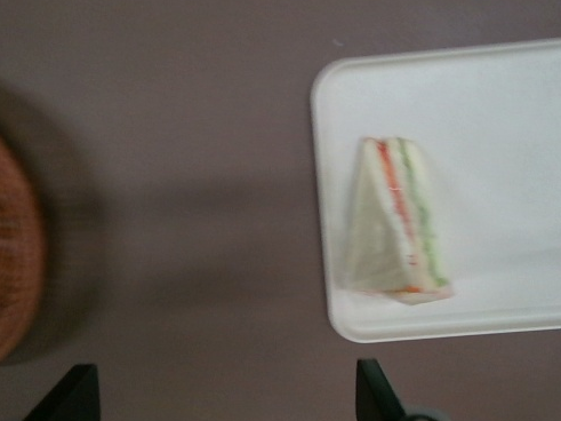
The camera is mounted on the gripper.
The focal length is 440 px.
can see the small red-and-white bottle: No.
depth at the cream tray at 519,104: 38.7 cm.
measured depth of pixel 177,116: 41.3 cm.
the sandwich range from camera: 41.4 cm.
